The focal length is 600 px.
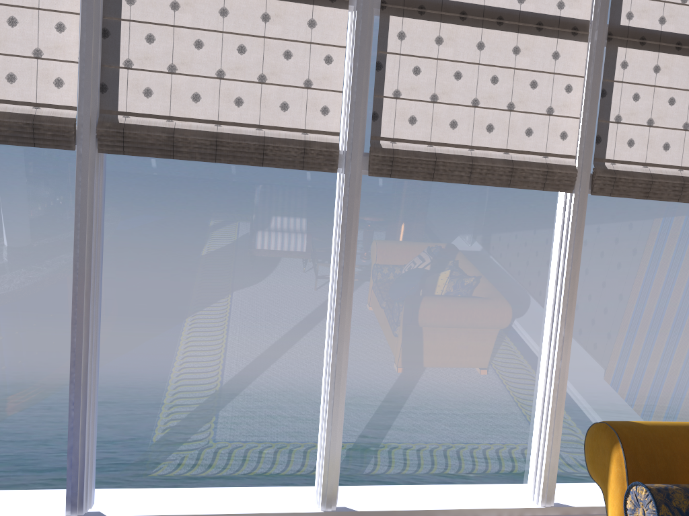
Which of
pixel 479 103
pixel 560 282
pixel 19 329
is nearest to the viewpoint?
pixel 479 103

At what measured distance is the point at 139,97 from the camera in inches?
132

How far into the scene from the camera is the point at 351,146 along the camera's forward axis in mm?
3572

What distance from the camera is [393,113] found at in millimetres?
3613

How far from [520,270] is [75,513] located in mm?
24997

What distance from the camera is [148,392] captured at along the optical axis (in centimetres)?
2318

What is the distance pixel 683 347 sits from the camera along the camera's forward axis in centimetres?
2595

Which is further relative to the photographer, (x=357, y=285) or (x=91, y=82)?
(x=357, y=285)

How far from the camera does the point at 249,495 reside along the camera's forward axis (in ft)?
22.3

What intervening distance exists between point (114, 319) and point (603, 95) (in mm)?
22158

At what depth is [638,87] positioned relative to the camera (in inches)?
153

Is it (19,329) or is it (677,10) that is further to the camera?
(19,329)

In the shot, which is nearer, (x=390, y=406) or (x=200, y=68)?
(x=200, y=68)

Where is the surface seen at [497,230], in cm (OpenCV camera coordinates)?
(638, -156, 2716)

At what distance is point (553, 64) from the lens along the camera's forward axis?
3.76 meters

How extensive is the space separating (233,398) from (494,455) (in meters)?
11.5

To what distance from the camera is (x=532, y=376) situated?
26172mm

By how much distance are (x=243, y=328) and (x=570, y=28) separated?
21861 mm

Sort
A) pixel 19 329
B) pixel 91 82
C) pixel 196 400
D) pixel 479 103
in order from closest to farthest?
pixel 91 82 → pixel 479 103 → pixel 19 329 → pixel 196 400

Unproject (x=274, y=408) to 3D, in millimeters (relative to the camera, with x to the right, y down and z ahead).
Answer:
(-3416, 5921, 24535)

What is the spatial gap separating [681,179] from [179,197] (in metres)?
23.1

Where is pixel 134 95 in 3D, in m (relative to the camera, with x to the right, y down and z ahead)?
(-1.25, -0.95, 3.34)

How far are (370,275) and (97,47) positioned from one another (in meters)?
22.9
